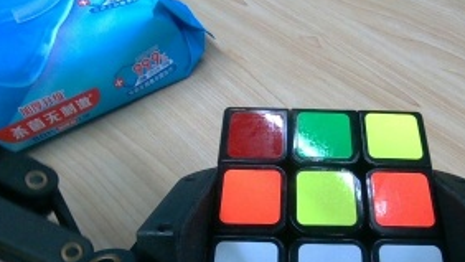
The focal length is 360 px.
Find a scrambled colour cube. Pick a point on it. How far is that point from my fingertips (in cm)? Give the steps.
Where the fingertips would meet: pixel (313, 200), depth ~ 11.2 cm
Scrambled colour cube: pixel (324, 139), depth ~ 8.6 cm
Forward = object depth - fingertip depth = 8.6 - 11.2 = -2.6 cm
Right of the fingertips ~ 0.1 cm
Down from the fingertips ~ -1.6 cm
Total distance = sqrt(forward**2 + right**2 + down**2) = sqrt((-2.6)**2 + 0.1**2 + (-1.6)**2) = 3.1 cm
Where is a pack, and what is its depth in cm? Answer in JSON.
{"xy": [60, 50], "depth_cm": 20.1}
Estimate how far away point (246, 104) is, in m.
0.253
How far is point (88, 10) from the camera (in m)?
0.210
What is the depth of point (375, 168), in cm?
8.4
